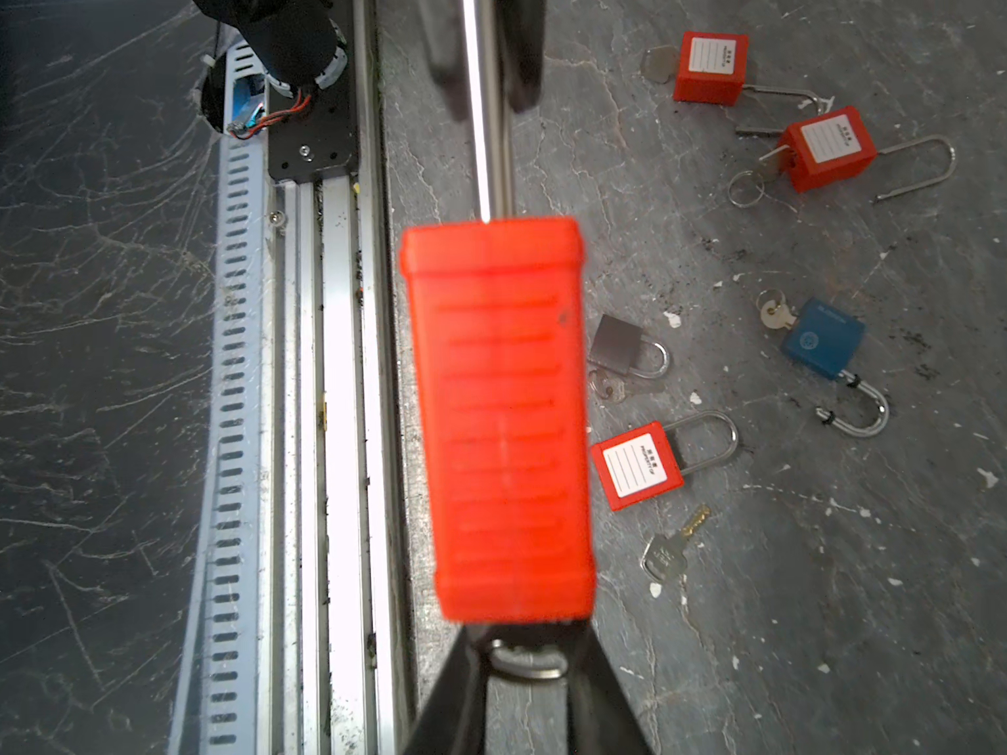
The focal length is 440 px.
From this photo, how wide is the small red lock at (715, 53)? 0.046m
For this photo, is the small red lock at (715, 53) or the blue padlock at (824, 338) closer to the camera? the blue padlock
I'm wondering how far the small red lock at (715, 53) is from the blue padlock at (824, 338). 0.203m
